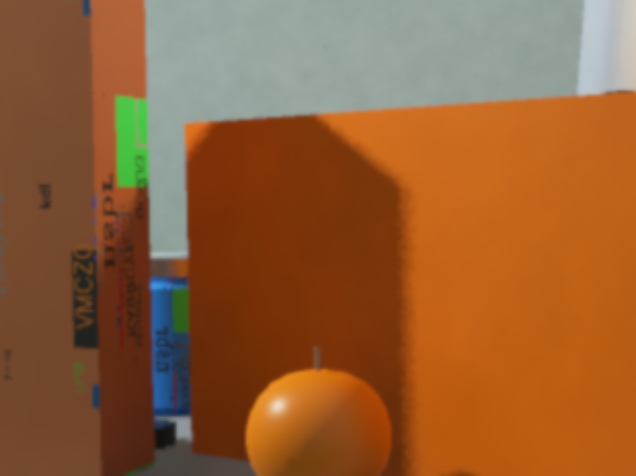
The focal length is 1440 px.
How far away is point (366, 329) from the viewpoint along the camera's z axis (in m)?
0.663

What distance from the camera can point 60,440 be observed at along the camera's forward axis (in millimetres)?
666

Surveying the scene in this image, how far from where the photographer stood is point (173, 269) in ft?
2.852

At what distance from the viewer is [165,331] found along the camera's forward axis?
867 millimetres

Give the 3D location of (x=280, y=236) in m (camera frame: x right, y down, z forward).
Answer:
(-0.018, -0.001, 0.698)

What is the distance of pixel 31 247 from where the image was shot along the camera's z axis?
668mm

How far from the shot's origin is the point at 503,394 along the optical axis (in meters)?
0.612

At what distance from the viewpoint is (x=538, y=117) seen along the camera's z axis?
1.955ft

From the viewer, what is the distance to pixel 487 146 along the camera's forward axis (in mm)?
614

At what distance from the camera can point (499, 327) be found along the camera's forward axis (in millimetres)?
613

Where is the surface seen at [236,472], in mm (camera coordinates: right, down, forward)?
(-39, 112, 688)

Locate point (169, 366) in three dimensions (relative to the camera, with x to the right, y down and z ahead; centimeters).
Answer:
(-8.9, 7.7, 86.8)
